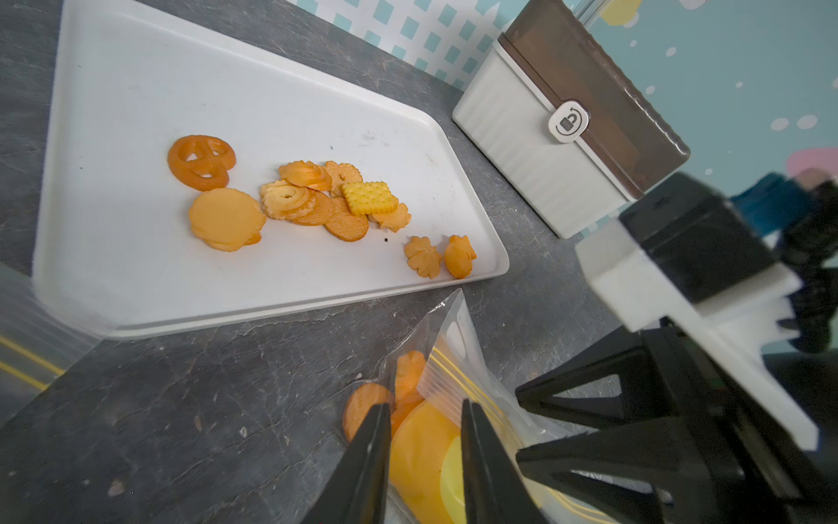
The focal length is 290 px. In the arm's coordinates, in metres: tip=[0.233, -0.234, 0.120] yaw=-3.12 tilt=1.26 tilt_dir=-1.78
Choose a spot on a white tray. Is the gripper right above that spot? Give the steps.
White tray: at (155, 79)
Where the gripper would land: (311, 463)
Error right in the image: about -0.176 m
Error up in the image: about 0.217 m
Image right, in the arm's axes = (cos(yaw), sin(yaw)) = (cos(-3.12), sin(-3.12)) = (-1.000, -0.022)
Image up, in the arm's axes = (-sin(yaw), cos(yaw)) = (0.022, -1.000)
Move = error right * image right + error up * image up = -0.176 * (-1.000, -0.022) + 0.217 * (0.022, -1.000) = (0.181, -0.213) m
New position = tip + move = (0.233, -0.234) + (0.181, -0.213) = (0.414, -0.447) m
Length of the move = sqrt(0.181^2 + (-0.213)^2) = 0.280 m
Lined up (within 0.02 m)? 0.280 >= 0.02, so no
